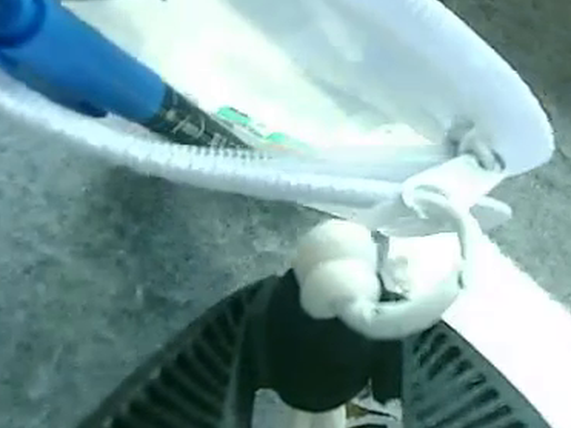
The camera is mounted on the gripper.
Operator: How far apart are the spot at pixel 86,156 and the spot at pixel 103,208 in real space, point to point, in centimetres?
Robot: approx. 2.6 centimetres
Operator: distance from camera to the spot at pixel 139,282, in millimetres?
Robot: approx. 274 millimetres
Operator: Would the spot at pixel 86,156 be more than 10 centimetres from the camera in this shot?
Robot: yep
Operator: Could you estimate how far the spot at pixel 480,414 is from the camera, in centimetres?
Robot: approx. 9.3 centimetres
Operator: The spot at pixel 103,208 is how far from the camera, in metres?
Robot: approx. 0.287 metres
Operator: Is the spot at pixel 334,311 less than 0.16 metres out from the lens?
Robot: yep
